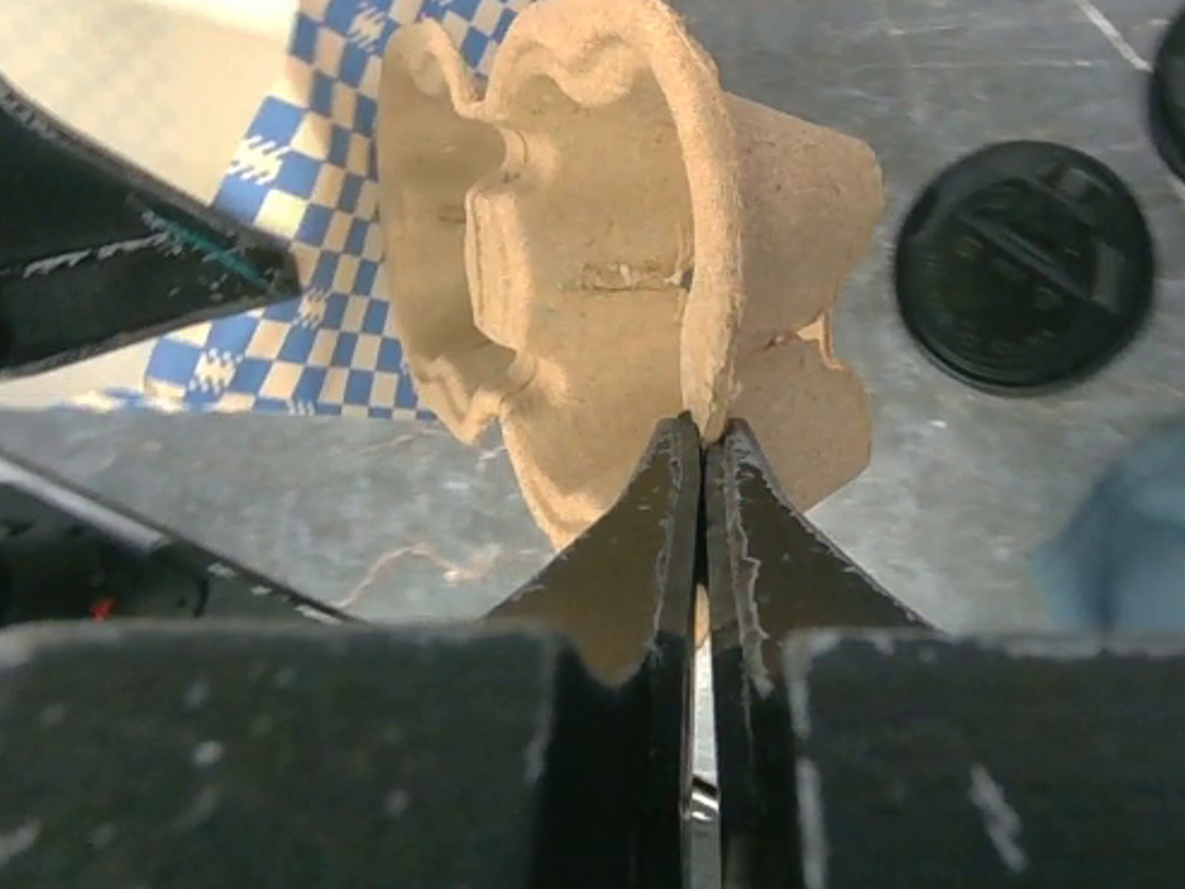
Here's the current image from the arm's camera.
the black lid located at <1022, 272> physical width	0.08 m
